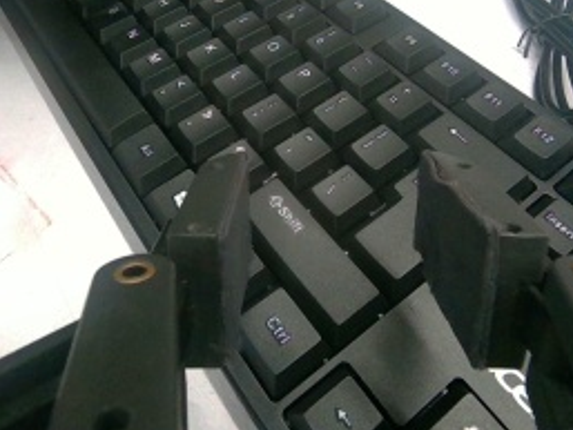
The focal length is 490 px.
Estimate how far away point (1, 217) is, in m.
0.17
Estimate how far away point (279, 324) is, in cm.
12.0
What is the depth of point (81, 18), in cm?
20.3
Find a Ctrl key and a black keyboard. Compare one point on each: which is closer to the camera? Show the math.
Ctrl key: pixel (284, 348), depth ≈ 11.6 cm
Black keyboard: pixel (248, 56), depth ≈ 17.8 cm
Compare the depths: 11.6 < 17.8
Answer: Ctrl key
